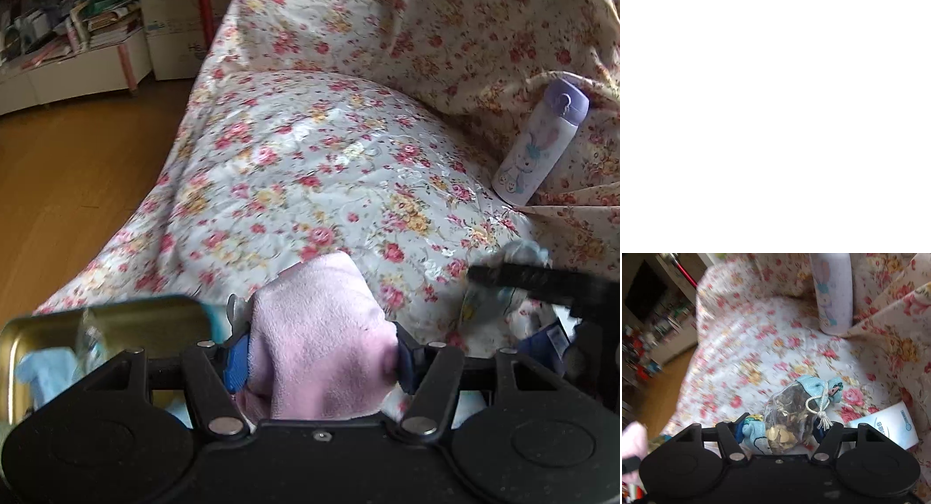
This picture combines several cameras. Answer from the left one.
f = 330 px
Camera distance of the floral sofa seat at (321, 162)? That's 402 mm.
How much distance lies between the floral sofa seat at (321, 162) and the lilac bunny-print bottle at (537, 146), point to point? approx 276 mm
How far apart are the spot at pixel (359, 358) and the folded pink fleece cloth at (321, 331) in real space, point to point? About 18 mm, straight-line.
If I'm looking through this camera, how far away is the folded pink fleece cloth at (321, 331)? The depth is 127 mm.
